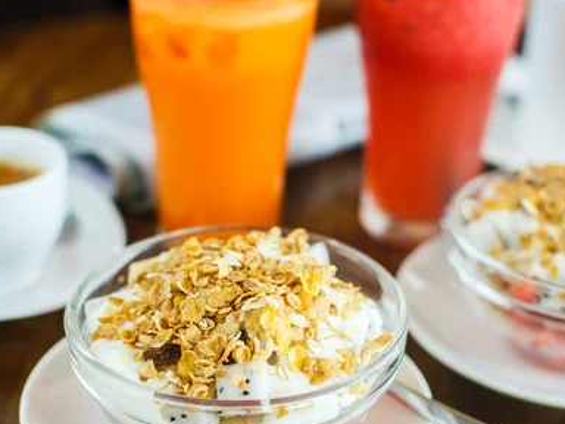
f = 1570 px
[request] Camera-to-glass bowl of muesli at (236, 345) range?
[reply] Around 57.0 centimetres.
